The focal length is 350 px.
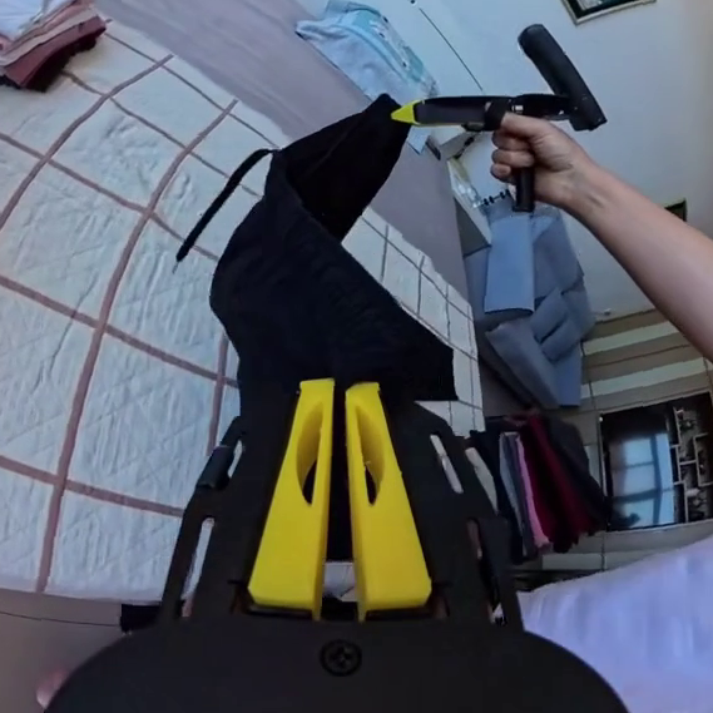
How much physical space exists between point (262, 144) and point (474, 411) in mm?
1075

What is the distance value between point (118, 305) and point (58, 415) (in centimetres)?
17.1

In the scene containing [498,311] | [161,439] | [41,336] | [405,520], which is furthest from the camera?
[498,311]

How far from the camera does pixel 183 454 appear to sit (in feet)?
1.418

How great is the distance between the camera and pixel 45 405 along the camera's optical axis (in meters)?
0.306

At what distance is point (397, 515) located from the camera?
0.075 meters

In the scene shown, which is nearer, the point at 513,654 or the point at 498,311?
the point at 513,654

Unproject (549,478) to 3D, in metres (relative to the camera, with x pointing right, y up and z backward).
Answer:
(0.497, -0.297, -0.791)

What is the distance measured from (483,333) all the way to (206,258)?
7.513 feet

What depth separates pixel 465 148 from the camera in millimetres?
2226

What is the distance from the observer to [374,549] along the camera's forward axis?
67 millimetres

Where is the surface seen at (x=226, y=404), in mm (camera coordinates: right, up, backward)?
(-198, -71, -508)

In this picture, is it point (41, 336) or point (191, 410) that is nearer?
point (41, 336)

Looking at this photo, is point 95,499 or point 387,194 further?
point 387,194

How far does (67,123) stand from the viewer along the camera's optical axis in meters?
0.381

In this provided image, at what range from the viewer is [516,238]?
240.9cm

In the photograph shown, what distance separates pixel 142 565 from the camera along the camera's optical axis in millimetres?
344

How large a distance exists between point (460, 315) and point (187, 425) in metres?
1.178

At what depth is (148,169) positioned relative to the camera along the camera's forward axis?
0.492m

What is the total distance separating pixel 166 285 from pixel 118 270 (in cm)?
7.7

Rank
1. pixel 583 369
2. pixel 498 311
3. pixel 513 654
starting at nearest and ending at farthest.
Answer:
pixel 513 654, pixel 498 311, pixel 583 369

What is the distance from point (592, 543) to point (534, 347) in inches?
93.71

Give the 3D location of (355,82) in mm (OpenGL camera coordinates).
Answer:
(20, 1281, -1371)
